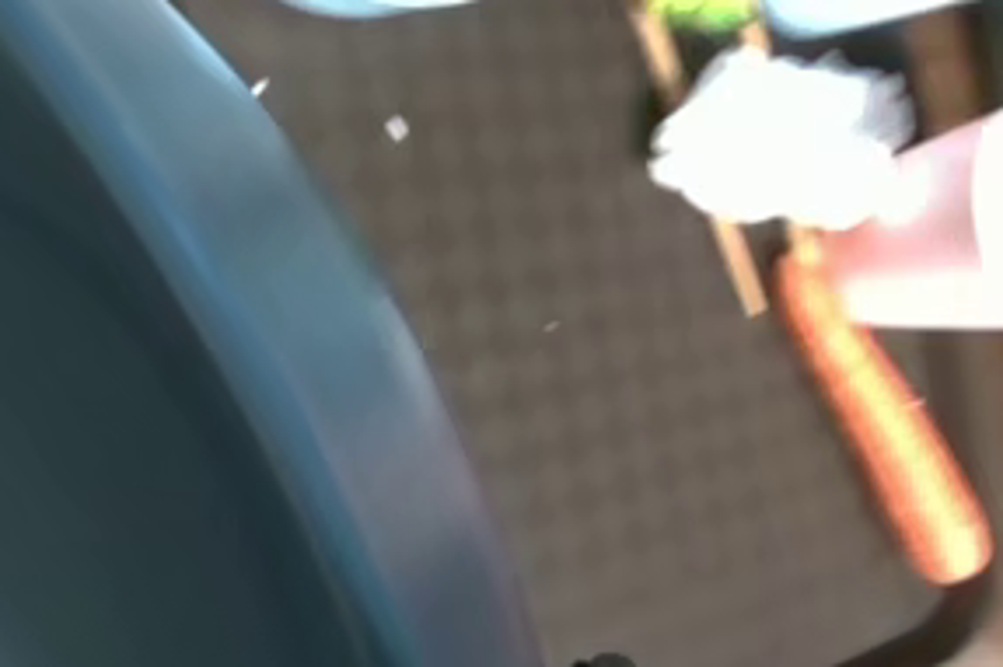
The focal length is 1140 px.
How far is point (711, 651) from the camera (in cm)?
38.0
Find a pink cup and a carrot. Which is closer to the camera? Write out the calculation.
Pink cup: at (990, 253), depth ~ 35.4 cm
Carrot: at (903, 452), depth ~ 40.9 cm
Compare the depths: 35.4 < 40.9
Closer: pink cup
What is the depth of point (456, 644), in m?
0.066
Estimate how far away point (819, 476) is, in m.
0.418
